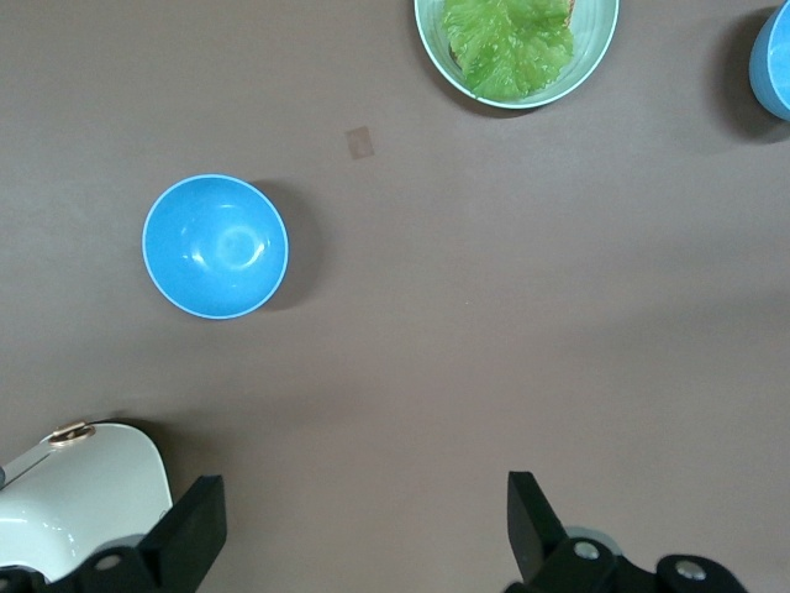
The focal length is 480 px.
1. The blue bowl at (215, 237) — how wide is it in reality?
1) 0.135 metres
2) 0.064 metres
1
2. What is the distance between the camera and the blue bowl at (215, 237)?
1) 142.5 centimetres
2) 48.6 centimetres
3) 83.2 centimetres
2
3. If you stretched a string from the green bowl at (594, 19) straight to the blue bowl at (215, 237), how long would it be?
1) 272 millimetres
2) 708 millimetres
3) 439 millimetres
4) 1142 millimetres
3
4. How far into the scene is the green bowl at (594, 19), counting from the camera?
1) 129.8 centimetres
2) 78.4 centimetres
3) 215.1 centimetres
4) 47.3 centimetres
4
